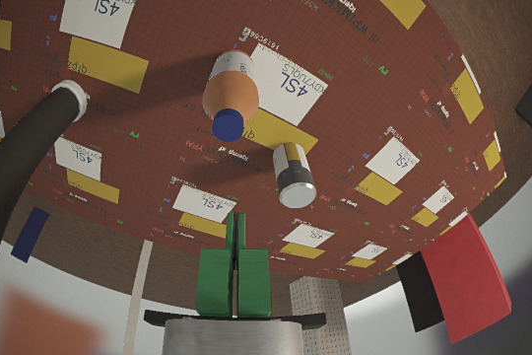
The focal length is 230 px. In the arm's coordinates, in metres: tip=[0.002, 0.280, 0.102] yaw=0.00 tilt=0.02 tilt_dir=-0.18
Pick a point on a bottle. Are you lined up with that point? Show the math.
Bottle: pixel (231, 95)
Going straight down, the gripper lands at: (238, 129)
Offset right in the image: about -0.007 m
Offset up in the image: about 0.021 m
Image right, in the arm's axes = (cos(yaw), sin(yaw)) = (cos(0.00), sin(0.00)) = (1.000, 0.000)
Image up, in the arm's axes = (-sin(yaw), cos(yaw)) = (0.000, 1.000)
Move = offset right * image right + offset up * image up = -0.007 * (1.000, 0.000) + 0.021 * (0.000, 1.000) = (-0.007, 0.021) m
New position = tip + move = (0.002, 0.280) + (-0.007, 0.021) = (-0.005, 0.301) m
Distance to move = sqrt((-0.007)^2 + 0.021^2) = 0.022 m
Lined up (within 0.02 m)? 0.022 >= 0.02, so no
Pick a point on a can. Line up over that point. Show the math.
Can: pixel (293, 176)
Going straight down, the gripper lands at: (238, 129)
Offset right in the image: about 0.089 m
Offset up in the image: about -0.148 m
Image right, in the arm's axes = (cos(yaw), sin(yaw)) = (cos(0.00), sin(0.00)) = (1.000, 0.000)
Image up, in the arm's axes = (-sin(yaw), cos(yaw)) = (0.000, 1.000)
Move = offset right * image right + offset up * image up = 0.089 * (1.000, 0.000) + (-0.148) * (0.000, 1.000) = (0.089, -0.148) m
New position = tip + move = (0.002, 0.280) + (0.089, -0.148) = (0.091, 0.132) m
Distance to move = sqrt(0.089^2 + (-0.148)^2) = 0.173 m
Lined up to begin with (within 0.02 m)? 0.173 >= 0.02, so no
